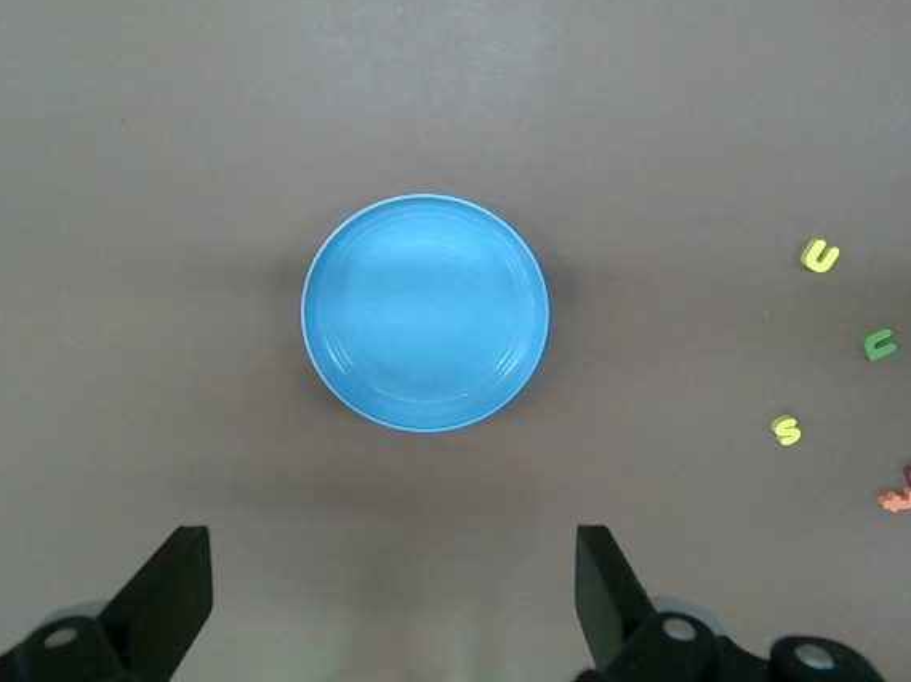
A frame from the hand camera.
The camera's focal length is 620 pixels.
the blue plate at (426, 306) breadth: 0.20 meters
